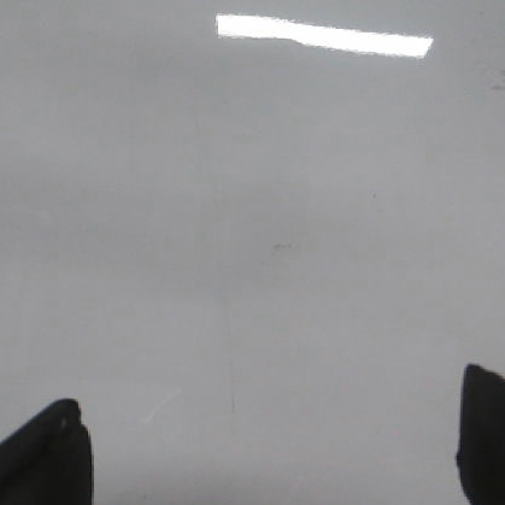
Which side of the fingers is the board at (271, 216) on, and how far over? 0.1 in to the left
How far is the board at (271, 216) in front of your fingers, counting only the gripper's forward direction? 7.7 in
